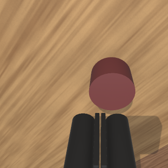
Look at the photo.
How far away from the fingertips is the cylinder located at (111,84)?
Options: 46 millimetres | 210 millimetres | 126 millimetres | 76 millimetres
46 millimetres

